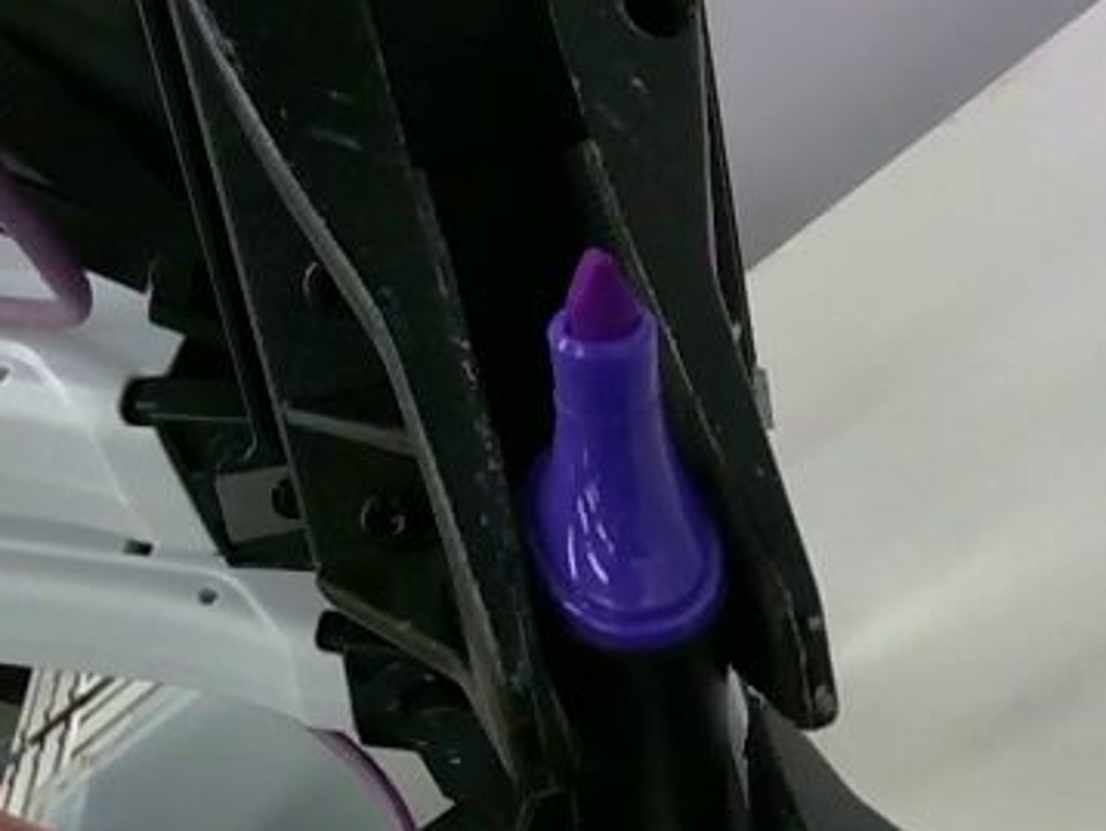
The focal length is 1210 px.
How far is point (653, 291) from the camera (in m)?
0.112
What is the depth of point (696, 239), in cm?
11.5
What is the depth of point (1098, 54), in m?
0.531
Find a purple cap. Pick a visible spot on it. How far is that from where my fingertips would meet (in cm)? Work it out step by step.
Where the fingertips would meet: pixel (660, 734), depth ≈ 14.9 cm
Purple cap: pixel (625, 532), depth ≈ 9.3 cm
Ahead = object depth - fingertip depth = 9.3 - 14.9 = -5.6 cm
Right of the fingertips ≈ -0.2 cm
Down from the fingertips ≈ -2.3 cm
Total distance = √(ahead² + right² + down²) = √((-5.6)² + (-0.2)² + (-2.3)²) = 6.1 cm
